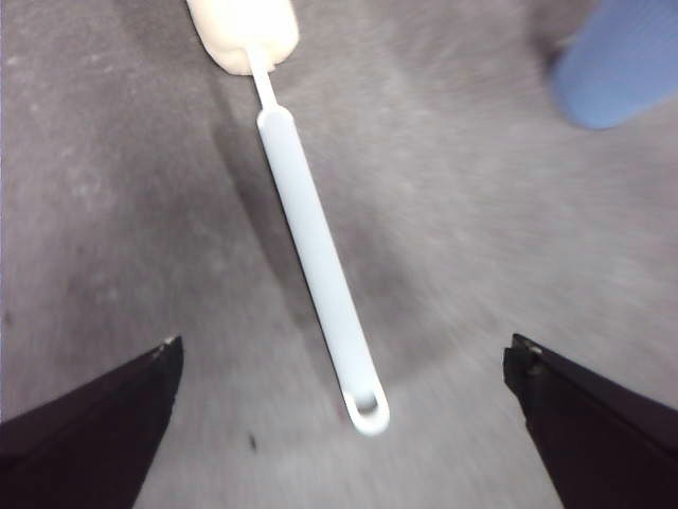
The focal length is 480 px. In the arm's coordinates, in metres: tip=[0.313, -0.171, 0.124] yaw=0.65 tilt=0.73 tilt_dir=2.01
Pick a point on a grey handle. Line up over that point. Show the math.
Grey handle: pixel (316, 248)
Spot straight below the gripper: (308, 387)
Gap right in the picture ≈ 0.001 m
Gap up in the picture ≈ 0.064 m
Picture right, in the arm's axes = (cos(yaw), sin(yaw)) = (cos(0.65), sin(0.65)) = (0.796, 0.605)
Picture up, in the arm's axes = (-sin(yaw), cos(yaw)) = (-0.605, 0.796)
Move = gap right × picture right + gap up × picture up = 0.001 × (0.796, 0.605) + 0.064 × (-0.605, 0.796) = (-0.038, 0.052) m
Target = tip + move = (0.313, -0.171) + (-0.038, 0.052) = (0.275, -0.119) m
Length of the move = √((-0.038)² + 0.052²) = 0.064 m
Lined up to begin with (within 0.02 m)? 0.064 ≥ 0.02, so no
